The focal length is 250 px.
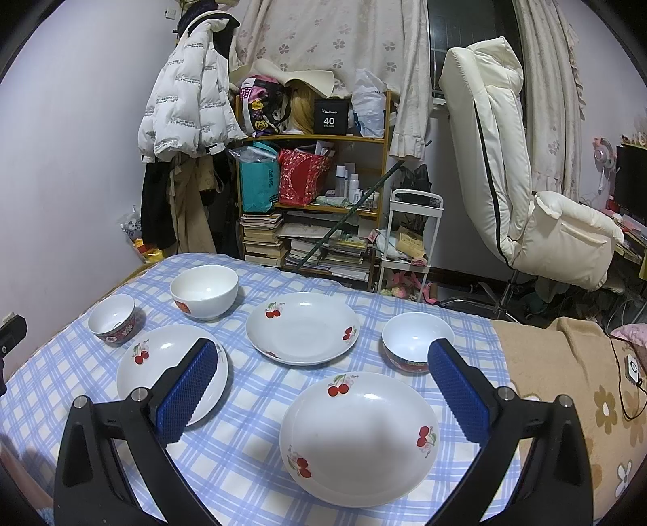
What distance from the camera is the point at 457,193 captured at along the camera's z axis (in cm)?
112.3

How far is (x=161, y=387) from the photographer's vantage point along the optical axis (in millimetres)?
64

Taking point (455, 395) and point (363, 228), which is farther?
point (363, 228)

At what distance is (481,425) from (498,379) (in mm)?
364

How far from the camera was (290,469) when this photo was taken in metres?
0.20

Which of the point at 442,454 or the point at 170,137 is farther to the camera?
the point at 170,137

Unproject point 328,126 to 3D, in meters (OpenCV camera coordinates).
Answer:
(0.022, -0.594, 0.927)

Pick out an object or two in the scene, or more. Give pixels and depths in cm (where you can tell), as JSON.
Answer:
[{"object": "cream recliner", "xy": [525, 182], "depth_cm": 47.0}, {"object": "brown flowered blanket", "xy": [566, 384]}, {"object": "small bowl", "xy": [416, 342], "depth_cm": 38.3}]

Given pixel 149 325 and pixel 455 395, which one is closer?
pixel 455 395

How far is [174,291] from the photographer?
0.41 meters

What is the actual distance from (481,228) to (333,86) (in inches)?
38.70

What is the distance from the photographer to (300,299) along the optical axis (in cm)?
48.1

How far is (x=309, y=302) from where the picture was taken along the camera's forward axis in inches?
18.95

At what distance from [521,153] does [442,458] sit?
0.69 meters

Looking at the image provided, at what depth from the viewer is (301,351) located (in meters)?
0.38

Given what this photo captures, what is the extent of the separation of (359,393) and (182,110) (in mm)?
1040

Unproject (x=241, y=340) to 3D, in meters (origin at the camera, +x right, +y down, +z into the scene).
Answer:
(-0.134, 0.118, 0.381)

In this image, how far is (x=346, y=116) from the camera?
2.982 feet
